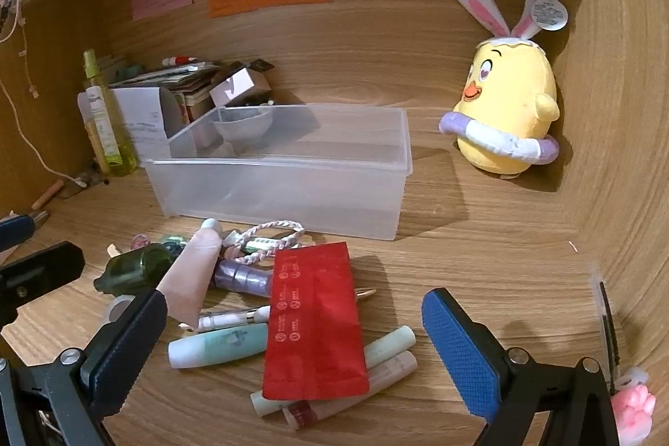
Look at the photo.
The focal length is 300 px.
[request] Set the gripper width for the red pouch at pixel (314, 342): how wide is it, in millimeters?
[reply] Best guess: 53 mm.
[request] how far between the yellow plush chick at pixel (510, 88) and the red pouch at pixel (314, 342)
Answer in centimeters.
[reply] About 31.5 cm apart.
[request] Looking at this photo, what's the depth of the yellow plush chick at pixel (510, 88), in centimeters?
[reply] The camera is 24.7 cm from the yellow plush chick at pixel (510, 88).
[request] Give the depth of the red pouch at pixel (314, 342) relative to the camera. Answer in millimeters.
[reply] Approximately 157 mm.
